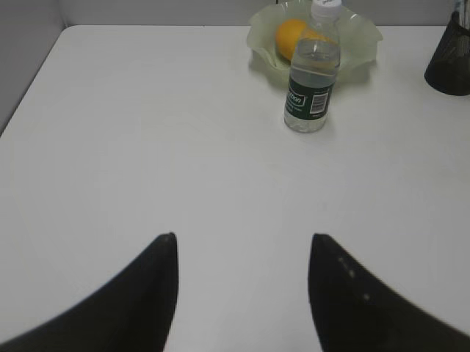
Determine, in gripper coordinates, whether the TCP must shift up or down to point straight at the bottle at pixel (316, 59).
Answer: up
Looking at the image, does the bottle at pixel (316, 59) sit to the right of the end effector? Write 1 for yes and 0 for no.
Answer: 1
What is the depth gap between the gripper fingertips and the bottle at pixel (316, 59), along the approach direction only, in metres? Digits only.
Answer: 0.336
